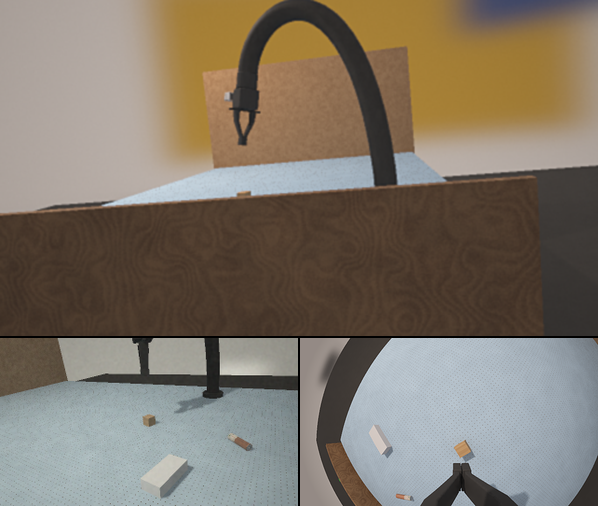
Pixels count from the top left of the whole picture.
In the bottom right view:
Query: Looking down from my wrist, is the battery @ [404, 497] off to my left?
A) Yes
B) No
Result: A) Yes
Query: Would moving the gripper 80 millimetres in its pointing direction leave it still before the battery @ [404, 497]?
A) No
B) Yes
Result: B) Yes
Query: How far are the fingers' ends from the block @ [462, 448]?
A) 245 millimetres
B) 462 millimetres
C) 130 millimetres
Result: C) 130 millimetres
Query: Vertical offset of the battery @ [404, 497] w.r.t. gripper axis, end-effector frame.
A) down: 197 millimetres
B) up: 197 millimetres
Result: A) down: 197 millimetres
